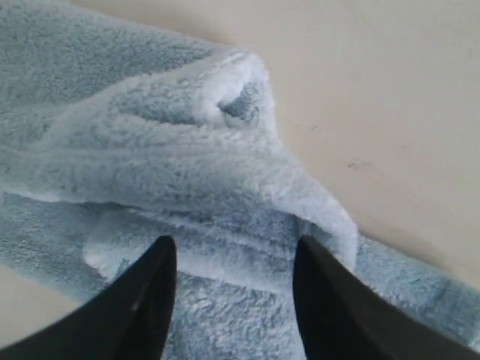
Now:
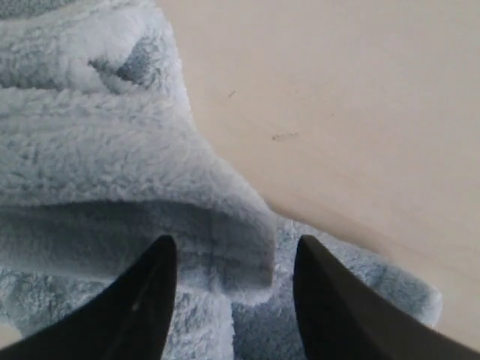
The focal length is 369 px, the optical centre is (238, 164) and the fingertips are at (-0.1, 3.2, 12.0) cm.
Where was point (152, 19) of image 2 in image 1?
[256, 69]
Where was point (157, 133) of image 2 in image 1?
[269, 159]
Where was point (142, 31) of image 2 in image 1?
[248, 78]
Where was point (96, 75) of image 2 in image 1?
[220, 114]
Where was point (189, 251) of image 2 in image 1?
[280, 257]
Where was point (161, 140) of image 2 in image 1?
[273, 164]
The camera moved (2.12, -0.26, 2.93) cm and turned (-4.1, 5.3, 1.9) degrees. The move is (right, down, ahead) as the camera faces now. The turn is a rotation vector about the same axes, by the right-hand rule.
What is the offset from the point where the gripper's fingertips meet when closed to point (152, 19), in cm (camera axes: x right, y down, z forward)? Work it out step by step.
In image 1: (256, 69)
Lens distortion: small
Without the rotation = (256, 69) rotated by (4.1, -5.3, -1.9) degrees = (218, 40)
Shift in x = 218 − 152 = 66 px
Pixels from centre = 218 − 238 = -20 px
Depth = (focal length × move right − pixels from centre × move ahead) ÷ shift = (369 × 2.12 − (-20) × 2.93) ÷ 66 = (782.28 − (-58.6)) ÷ 66 = 840.88 ÷ 66 = 12.7 cm
Right of the camera = (x − centre x) × depth ÷ focal length = (152 − 238) × 12.7 ÷ 369 = -3.0 cm
Down from the camera = (y − centre y) × depth ÷ focal length = (19 − 164) × 12.7 ÷ 369 = -5.0 cm
From the fingertips = (right, down, depth) − fingertips = (-3.0, -5.0, 12.7) − (-0.1, 3.2, 12.0) = (-2.9, -8.2, 0.7) cm
Between the fingers? no
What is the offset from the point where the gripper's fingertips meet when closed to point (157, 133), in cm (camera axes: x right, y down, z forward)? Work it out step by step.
In image 1: (269, 159)
Lens distortion: small
Without the rotation = (269, 159) rotated by (4.1, -5.3, -1.9) degrees = (234, 132)
Shift in x = 234 − 157 = 77 px
Pixels from centre = 234 − 238 = -4 px
Depth = (focal length × move right − pixels from centre × move ahead) ÷ shift = (369 × 2.12 − (-4) × 2.93) ÷ 77 = (782.28 − (-11.72)) ÷ 77 = 794 ÷ 77 = 10.3 cm
Right of the camera = (x − centre x) × depth ÷ focal length = (157 − 238) × 10.3 ÷ 369 = -2.3 cm
Down from the camera = (y − centre y) × depth ÷ focal length = (133 − 164) × 10.3 ÷ 369 = -0.9 cm
From the fingertips = (right, down, depth) − fingertips = (-2.3, -0.9, 10.3) − (-0.1, 3.2, 12.0) = (-2.2, -4.1, -1.7) cm
Between the fingers? no
